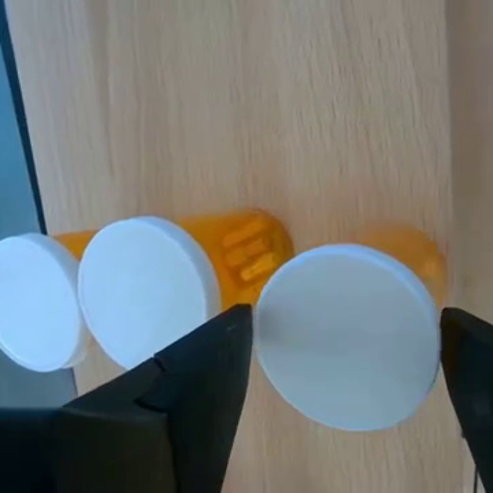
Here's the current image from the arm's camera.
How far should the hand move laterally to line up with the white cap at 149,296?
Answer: Left: 0.054 m
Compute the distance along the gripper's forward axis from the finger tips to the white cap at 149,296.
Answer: Approx. 0.015 m
